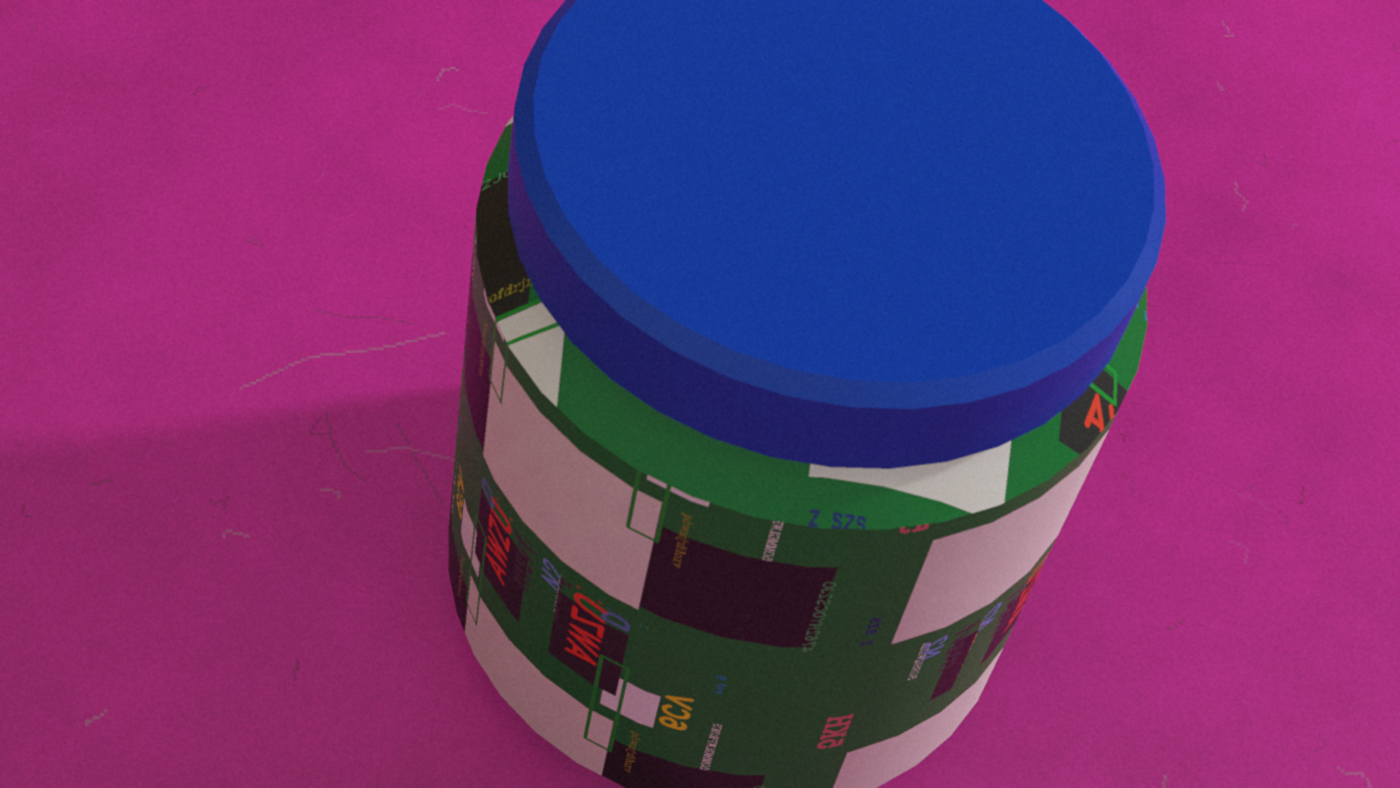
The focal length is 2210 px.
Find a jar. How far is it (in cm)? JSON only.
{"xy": [787, 372], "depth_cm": 23.0}
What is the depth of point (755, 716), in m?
0.277
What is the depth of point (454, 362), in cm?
34.4
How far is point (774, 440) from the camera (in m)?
0.236
